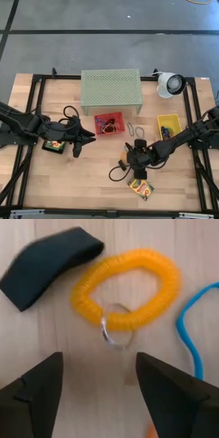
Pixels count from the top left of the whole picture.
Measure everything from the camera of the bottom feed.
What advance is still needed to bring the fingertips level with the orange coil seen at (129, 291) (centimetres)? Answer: 1.9 centimetres.
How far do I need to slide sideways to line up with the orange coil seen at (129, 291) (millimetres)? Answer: 16 millimetres to the right.
